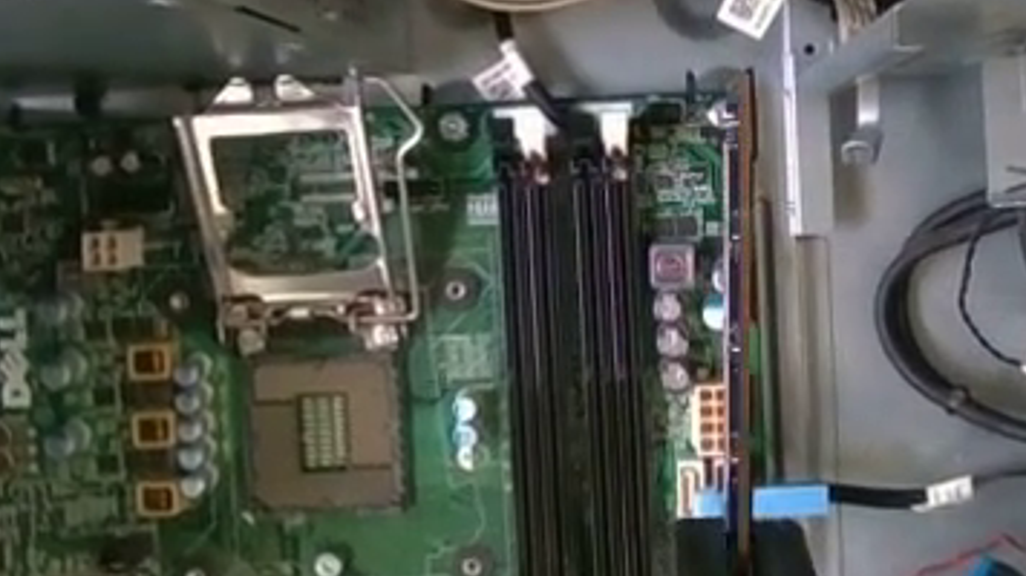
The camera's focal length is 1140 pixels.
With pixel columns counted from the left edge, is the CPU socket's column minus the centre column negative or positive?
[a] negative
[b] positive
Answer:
a
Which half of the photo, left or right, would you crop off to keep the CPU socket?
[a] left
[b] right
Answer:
b
